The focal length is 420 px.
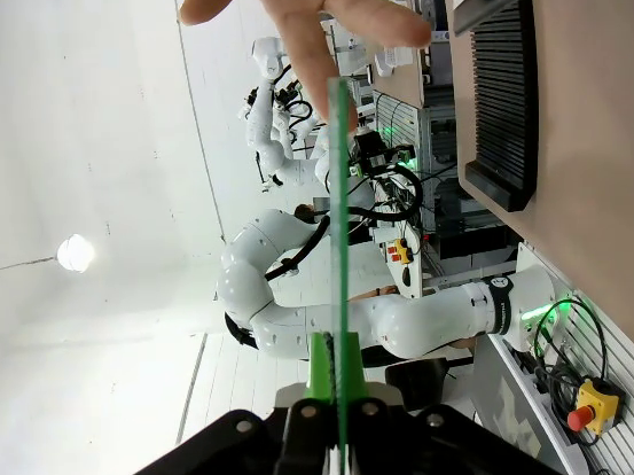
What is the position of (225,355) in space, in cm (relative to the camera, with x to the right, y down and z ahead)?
(-87.4, 111.5, 375.8)

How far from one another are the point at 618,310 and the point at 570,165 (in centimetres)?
19.9

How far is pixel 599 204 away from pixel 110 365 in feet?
14.352

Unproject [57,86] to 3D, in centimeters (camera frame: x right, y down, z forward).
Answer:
(-316.9, -184.6, 411.9)

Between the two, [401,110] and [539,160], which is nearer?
[539,160]

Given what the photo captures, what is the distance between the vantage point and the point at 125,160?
15.493ft

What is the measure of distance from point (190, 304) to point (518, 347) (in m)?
4.266

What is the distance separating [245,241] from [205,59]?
411.0 cm

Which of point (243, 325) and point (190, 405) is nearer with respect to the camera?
point (243, 325)

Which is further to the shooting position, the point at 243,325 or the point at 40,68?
the point at 40,68

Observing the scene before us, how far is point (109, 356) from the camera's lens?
389.0cm

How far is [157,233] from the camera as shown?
525.0 centimetres

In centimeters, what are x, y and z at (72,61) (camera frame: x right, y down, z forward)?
(-291.7, -210.3, 401.3)

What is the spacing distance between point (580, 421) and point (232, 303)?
69.6 centimetres

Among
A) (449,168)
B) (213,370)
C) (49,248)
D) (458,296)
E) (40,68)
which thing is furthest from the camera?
(49,248)

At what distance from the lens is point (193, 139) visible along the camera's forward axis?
4714mm

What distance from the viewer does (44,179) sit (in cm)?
463.1

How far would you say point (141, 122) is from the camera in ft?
14.855

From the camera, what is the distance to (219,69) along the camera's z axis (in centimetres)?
435.5

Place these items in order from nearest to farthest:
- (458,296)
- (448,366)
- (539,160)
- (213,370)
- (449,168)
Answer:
1. (539,160)
2. (458,296)
3. (449,168)
4. (448,366)
5. (213,370)

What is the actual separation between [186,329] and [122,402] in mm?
1114

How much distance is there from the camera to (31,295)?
4.869 m

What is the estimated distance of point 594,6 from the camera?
1.096 feet
